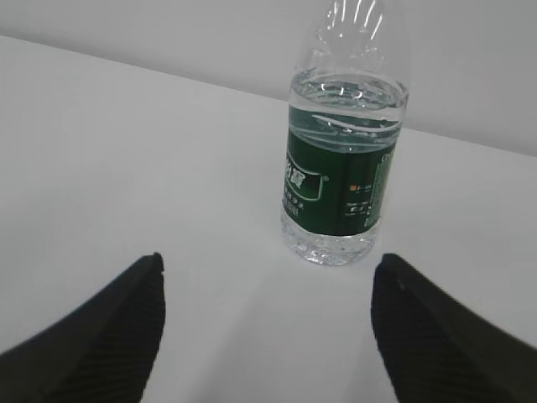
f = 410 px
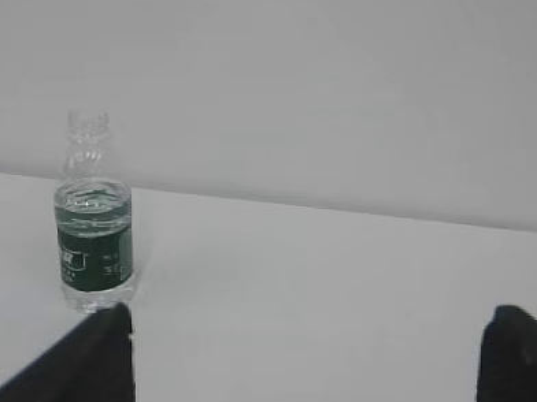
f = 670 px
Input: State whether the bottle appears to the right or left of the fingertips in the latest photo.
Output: left
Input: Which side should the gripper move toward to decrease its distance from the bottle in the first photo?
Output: right
